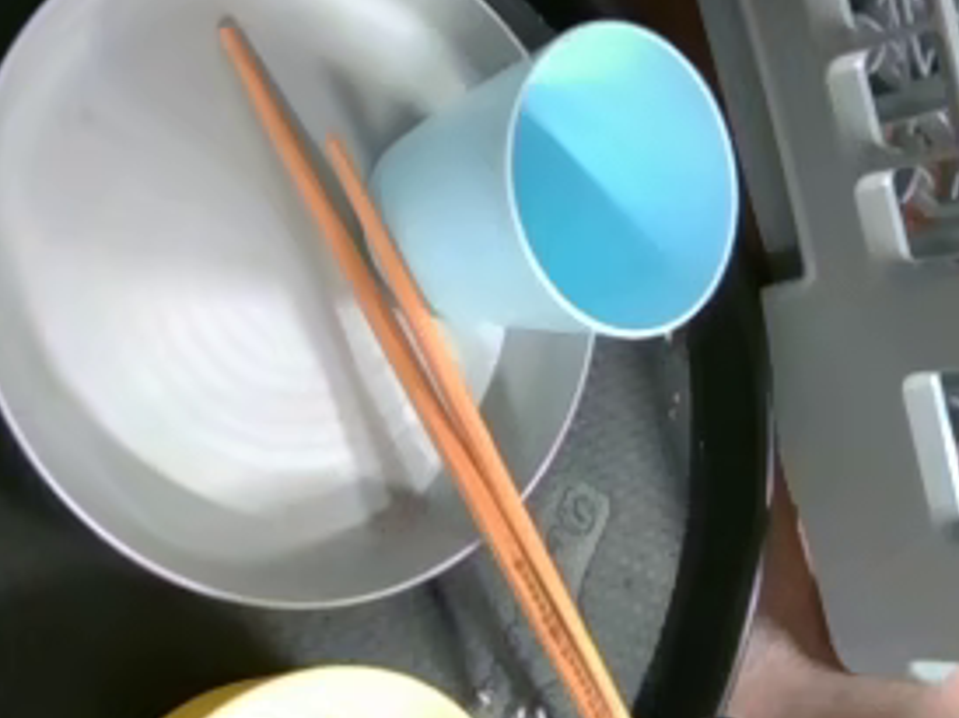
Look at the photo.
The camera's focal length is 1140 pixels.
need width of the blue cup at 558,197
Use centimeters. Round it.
9 cm
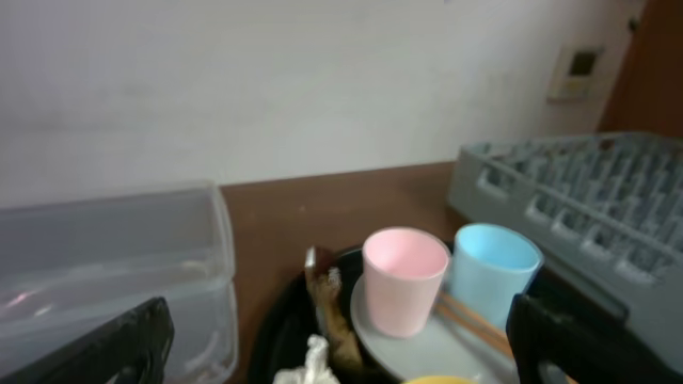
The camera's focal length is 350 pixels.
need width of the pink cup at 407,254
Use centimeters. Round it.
7 cm
